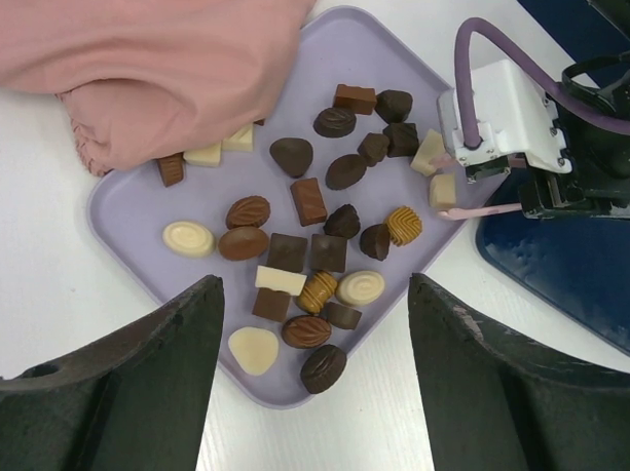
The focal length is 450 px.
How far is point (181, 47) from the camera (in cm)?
30.6
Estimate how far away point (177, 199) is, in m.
0.339
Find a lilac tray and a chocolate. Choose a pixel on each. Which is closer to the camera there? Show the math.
Lilac tray: at (350, 52), depth ≈ 40.5 cm
Chocolate: at (336, 119), depth ≈ 36.8 cm
Depths: 36.8 < 40.5
Answer: chocolate
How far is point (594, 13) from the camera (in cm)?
41.1
